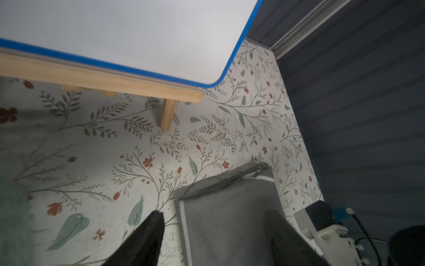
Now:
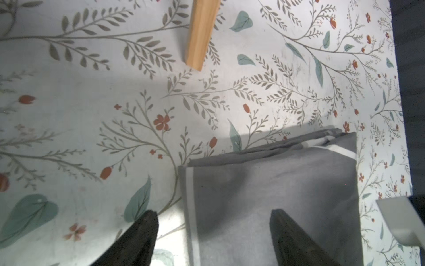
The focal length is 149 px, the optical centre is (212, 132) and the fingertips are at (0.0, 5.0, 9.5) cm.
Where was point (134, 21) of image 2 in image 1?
[129, 108]
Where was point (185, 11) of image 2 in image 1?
[157, 99]
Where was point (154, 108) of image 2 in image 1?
[143, 154]
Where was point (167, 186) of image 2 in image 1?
[153, 200]
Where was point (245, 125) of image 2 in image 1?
[199, 157]
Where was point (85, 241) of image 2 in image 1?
[105, 240]
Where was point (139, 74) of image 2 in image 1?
[133, 137]
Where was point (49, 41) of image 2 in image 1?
[84, 126]
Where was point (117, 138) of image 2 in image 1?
[122, 175]
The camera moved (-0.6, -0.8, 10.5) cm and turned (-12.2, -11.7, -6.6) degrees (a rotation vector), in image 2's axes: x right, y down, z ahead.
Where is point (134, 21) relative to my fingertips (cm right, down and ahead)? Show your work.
Same point in image 1: (129, 108)
Lens distortion: small
Corrected for the turn = (129, 108) rotated by (12.2, 11.7, 6.6) degrees = (166, 70)
Shift in y = 70 - 21 = 49 px
Pixels from centre = 70 - 132 = -62 px
Depth = (focal length · move down - pixels from centre · move ahead) / shift = (149 · (-0.8) - (-62) · 10.5) / 49 = (-119.2 - (-651)) / 49 = 531.8 / 49 = 10.9 cm
Right of the camera ≈ -5.7 cm
Down from the camera ≈ -7.6 cm
Offset = (right, down, depth) - fingertips = (-5.7, -7.6, 10.9) - (0.0, 5.0, 9.5) = (-5.7, -12.6, 1.4) cm
Between the fingers? no
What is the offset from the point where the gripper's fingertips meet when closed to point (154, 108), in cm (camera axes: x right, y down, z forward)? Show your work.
Same point in image 1: (143, 154)
Lens distortion: small
Corrected for the turn = (143, 154) rotated by (12.2, 11.7, 6.6) degrees = (177, 116)
Shift in x = 177 - 154 = 23 px
Pixels from centre = 177 - 212 = -35 px
Depth = (focal length · move right - pixels from centre · move ahead) / shift = (149 · (-0.6) - (-35) · 10.5) / 23 = (-89.4 - (-367.5)) / 23 = 278.1 / 23 = 12.1 cm
Right of the camera = (x - centre x) · depth / focal length = (154 - 212) · 12.1 / 149 = -4.7 cm
Down from the camera = (y - centre y) · depth / focal length = (108 - 132) · 12.1 / 149 = -1.9 cm
Offset = (right, down, depth) - fingertips = (-4.7, -1.9, 12.1) - (0.0, 5.0, 9.5) = (-4.7, -6.9, 2.6) cm
Between the fingers? no
